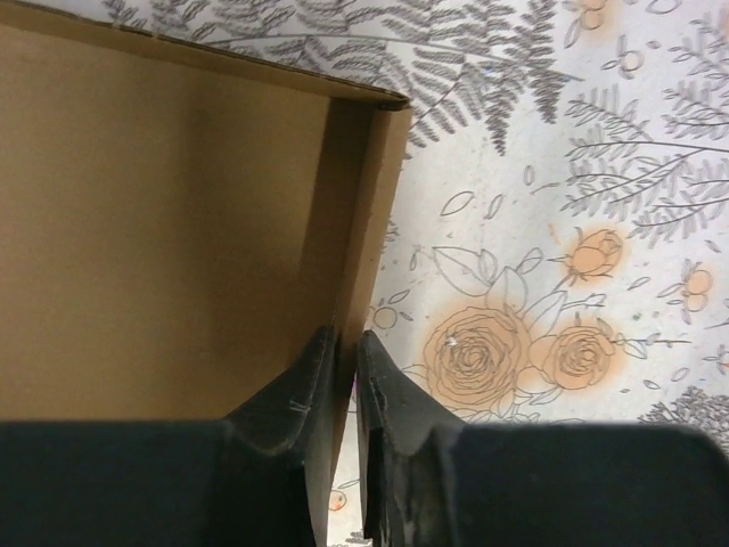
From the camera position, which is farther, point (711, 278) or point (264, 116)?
point (711, 278)

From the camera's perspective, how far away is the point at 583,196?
0.568ft

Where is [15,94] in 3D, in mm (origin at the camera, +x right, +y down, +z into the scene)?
(-97, -50, 133)

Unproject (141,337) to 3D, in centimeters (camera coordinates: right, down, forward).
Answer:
(-7.3, 2.1, 15.8)

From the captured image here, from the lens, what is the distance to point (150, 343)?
0.16 metres

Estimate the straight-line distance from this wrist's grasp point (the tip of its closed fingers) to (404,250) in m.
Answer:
0.04

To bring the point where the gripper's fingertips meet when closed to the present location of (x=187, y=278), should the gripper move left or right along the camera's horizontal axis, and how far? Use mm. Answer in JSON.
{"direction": "left", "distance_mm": 51}

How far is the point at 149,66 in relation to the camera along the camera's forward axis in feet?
0.45

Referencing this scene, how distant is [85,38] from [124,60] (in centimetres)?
1.0

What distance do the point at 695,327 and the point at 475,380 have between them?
0.09m

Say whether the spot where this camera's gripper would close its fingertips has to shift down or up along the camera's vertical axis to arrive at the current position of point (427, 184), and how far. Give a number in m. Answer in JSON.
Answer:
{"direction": "up", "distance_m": 0.050}

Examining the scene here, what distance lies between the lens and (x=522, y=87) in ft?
0.53

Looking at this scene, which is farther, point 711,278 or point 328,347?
point 711,278

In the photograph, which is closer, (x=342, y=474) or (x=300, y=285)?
(x=300, y=285)

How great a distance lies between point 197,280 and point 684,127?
0.566 feet

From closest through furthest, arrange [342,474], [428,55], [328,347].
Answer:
[328,347], [428,55], [342,474]

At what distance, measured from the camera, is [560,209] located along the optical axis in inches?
6.81

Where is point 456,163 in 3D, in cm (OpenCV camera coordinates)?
(3.0, -3.6, 16.4)

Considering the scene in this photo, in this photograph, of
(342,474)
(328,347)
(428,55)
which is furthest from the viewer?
(342,474)

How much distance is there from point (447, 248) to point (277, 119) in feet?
0.23

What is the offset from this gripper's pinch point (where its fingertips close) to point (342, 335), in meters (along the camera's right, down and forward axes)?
(-0.001, -0.003, -0.013)

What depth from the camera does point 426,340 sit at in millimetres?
178

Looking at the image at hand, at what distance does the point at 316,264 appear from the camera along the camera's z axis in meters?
0.16

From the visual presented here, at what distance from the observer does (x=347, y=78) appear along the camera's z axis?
0.15m

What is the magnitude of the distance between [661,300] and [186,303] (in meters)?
0.17

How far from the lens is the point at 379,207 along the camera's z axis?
13.2 cm

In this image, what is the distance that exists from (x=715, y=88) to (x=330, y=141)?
0.13 meters
